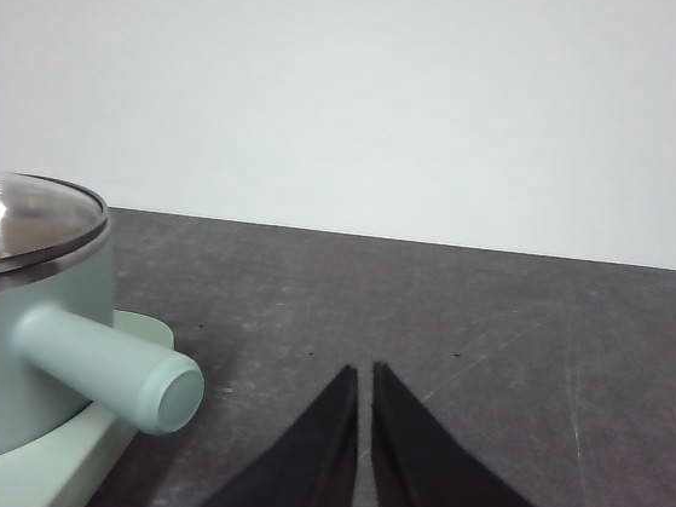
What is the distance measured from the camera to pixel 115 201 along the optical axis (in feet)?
2.560

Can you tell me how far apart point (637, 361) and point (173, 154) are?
601mm

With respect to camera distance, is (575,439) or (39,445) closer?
(39,445)

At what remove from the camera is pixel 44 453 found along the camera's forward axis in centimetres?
25.8

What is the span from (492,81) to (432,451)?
64.4 centimetres

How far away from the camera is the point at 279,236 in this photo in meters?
0.723

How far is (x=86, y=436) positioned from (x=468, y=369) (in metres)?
0.293

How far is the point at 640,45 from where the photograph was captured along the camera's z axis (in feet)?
2.022

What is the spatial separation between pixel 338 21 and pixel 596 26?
0.983ft

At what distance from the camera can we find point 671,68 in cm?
62.0

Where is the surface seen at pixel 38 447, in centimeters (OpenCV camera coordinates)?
(-13.9, 9.0, 26.1)

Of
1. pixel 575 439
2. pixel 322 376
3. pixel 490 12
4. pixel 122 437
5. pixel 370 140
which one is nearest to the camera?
pixel 122 437

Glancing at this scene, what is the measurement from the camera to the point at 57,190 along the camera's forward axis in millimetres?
334

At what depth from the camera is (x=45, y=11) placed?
69.4cm

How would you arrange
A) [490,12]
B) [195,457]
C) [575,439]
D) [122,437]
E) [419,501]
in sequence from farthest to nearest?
[490,12], [575,439], [195,457], [122,437], [419,501]

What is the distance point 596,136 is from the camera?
25.97 inches

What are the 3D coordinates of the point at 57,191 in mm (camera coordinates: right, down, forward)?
(-166, -37, 334)

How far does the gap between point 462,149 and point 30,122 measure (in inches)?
22.59

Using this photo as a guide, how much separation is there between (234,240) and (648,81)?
534 mm

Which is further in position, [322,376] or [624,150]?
[624,150]

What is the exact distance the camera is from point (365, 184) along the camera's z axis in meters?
0.724

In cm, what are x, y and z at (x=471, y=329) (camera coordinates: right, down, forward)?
(12.8, 7.3, 52.0)

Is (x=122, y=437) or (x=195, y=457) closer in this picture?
(x=122, y=437)
